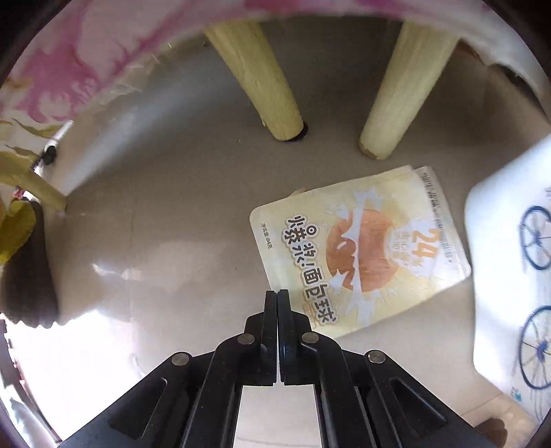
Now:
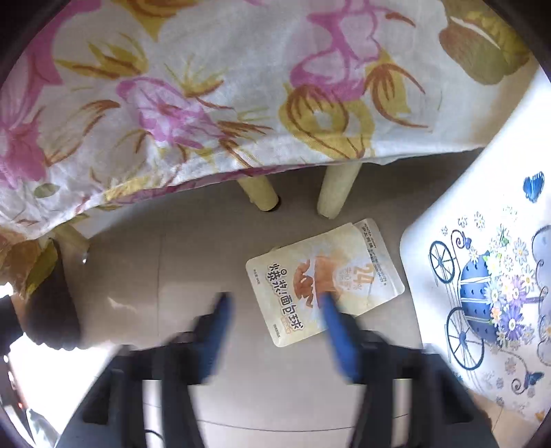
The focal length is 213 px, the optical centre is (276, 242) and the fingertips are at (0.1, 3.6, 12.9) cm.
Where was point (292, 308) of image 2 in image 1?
[321, 289]
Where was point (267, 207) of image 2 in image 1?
[287, 135]
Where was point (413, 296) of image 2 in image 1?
[477, 284]
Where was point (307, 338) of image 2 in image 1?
[341, 338]
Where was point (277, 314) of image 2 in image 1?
[297, 298]
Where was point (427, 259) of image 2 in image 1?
[516, 232]
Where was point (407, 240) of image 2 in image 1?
[480, 203]
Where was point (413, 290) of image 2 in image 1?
[479, 275]
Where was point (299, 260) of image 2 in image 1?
[336, 213]
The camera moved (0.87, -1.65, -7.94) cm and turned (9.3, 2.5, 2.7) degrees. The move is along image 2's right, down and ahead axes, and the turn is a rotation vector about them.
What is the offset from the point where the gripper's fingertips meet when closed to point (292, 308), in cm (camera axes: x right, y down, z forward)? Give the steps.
Same point in image 1: (321, 289)
Lens distortion: small
Corrected for the turn = (321, 289) rotated by (-9.3, -2.5, -2.7) degrees = (316, 324)
Disparity in x = 316 - 292 = 24 px
Pixels from centre = 316 - 276 = 40 px
Depth = (focal length * move right - pixels from centre * move ahead) / disparity = (213 * 0.87 - 40 * (-7.94)) / 24 = (185.31 - (-317.6)) / 24 = 502.91 / 24 = 21.0 cm
Right of the camera ~ 1.6 cm
Down from the camera ~ 6.7 cm
From the fingertips = (right, down, depth) - fingertips = (1.6, 6.7, 21.0) - (0.1, 3.6, 12.9) = (1.5, 3.1, 8.1) cm
Is that point where the fingertips would close? no
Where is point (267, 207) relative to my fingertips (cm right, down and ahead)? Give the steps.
Same point in image 1: (287, 135)
Lens distortion: too large to triangulate
Estimated depth ~ 22.0 cm
Right of the camera = (x - centre x) * depth / focal length = (267 - 276) * 22.0 / 213 = -0.9 cm
Down from the camera = (y - centre y) * depth / focal length = (207 - 242) * 22.0 / 213 = -3.6 cm
From the fingertips = (right, down, depth) - fingertips = (-0.9, -3.6, 22.0) - (0.1, 3.6, 12.9) = (-1.0, -7.2, 9.1) cm
Is that point where the fingertips would close? no
